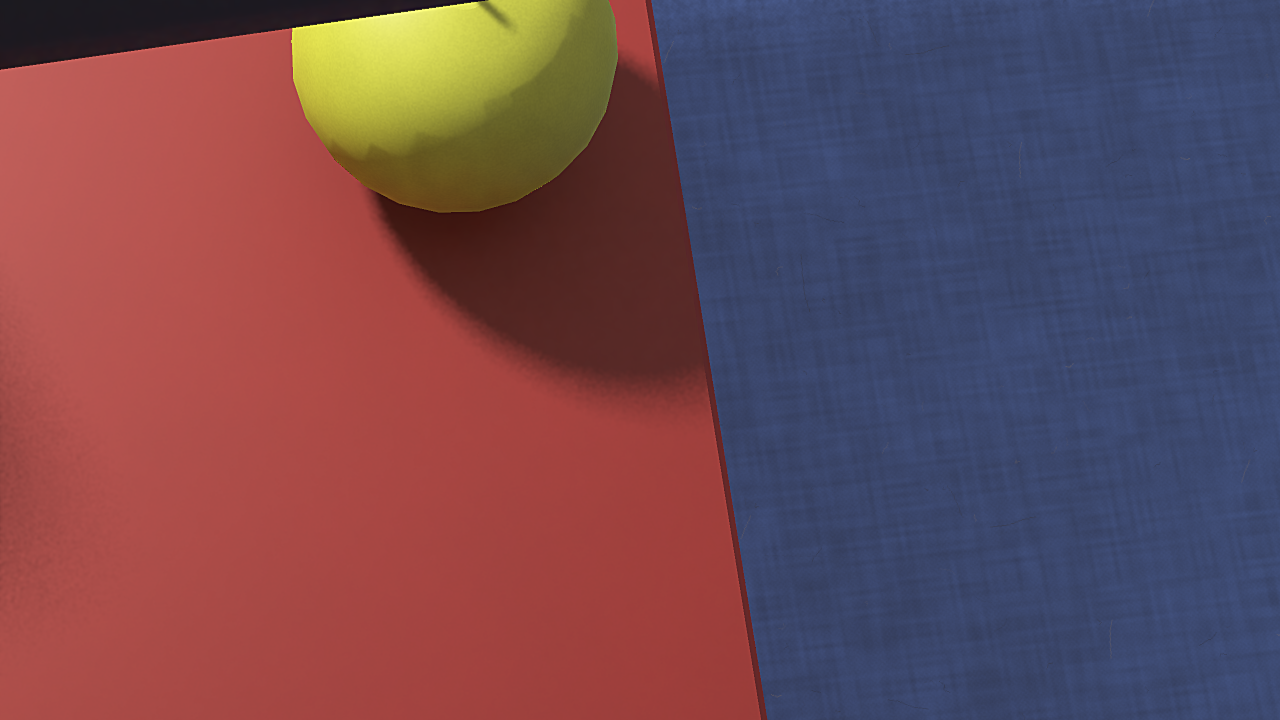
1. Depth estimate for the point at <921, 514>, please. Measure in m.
1.90
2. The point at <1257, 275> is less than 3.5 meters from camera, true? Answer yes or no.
Yes
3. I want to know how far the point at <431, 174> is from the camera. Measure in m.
1.06
